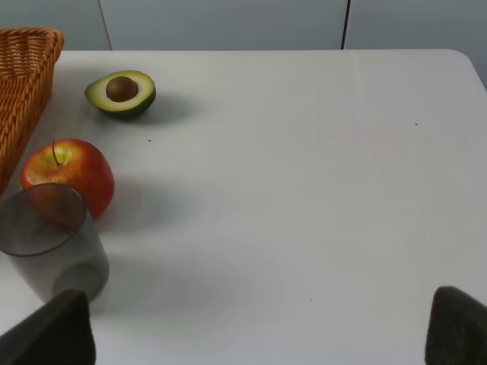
[request] width check, the halved avocado vs 1.2 in: is it wider
[reply] yes
[request] How do the halved avocado and the red apple compare, which is closer to the camera?
[reply] the red apple
[request] How far is it from the halved avocado at pixel (120, 93) over to the red apple at pixel (69, 172)?
[reply] 6.3 in
